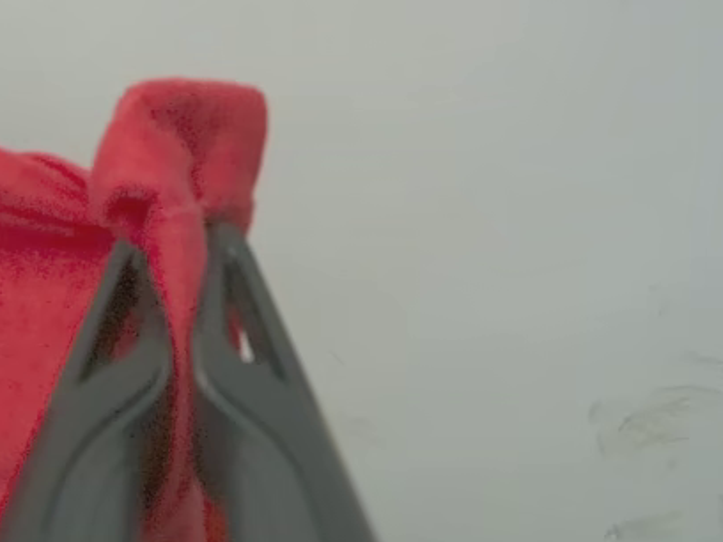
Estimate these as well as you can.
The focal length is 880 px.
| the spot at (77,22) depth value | 498 millimetres |
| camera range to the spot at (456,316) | 603 millimetres |
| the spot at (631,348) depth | 621 millimetres |
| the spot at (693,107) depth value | 550 millimetres |
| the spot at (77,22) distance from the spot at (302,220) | 189 millimetres |
